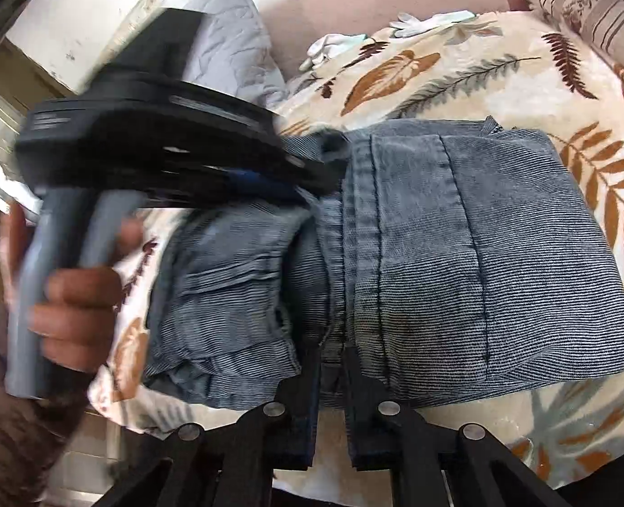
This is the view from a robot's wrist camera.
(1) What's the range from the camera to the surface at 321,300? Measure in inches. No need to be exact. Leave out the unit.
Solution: 6
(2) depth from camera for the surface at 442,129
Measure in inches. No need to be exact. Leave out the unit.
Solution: 7
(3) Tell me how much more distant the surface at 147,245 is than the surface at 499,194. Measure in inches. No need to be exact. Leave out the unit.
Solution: 13
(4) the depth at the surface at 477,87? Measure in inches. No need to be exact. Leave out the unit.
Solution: 9
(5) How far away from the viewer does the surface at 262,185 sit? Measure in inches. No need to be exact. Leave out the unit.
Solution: 7
